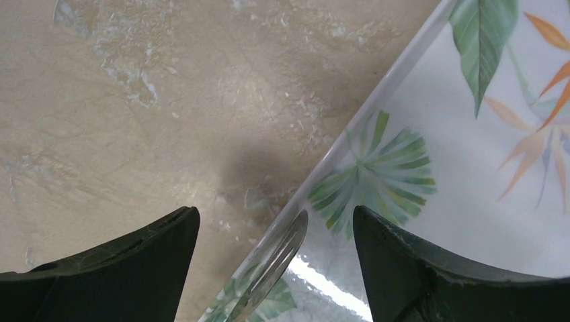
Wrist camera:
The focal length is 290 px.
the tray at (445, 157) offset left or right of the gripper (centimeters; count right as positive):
9.2
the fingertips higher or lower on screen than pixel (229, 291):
higher
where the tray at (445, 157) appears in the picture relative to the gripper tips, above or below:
above
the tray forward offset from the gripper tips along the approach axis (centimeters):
2.6
